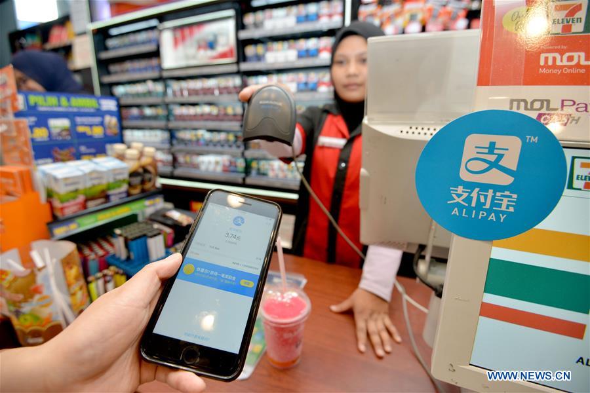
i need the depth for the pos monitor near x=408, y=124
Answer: 48.0 cm
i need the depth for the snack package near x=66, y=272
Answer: 58.9 cm
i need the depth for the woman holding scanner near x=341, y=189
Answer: 95.5 cm
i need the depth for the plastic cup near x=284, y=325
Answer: 48.0 cm
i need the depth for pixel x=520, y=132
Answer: 33.9 cm
